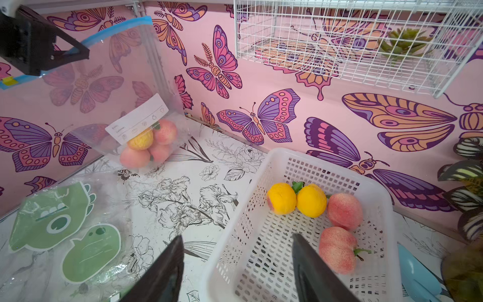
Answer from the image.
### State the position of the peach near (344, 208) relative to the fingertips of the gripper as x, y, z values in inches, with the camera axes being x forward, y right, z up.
(10.6, 9.1, -2.7)

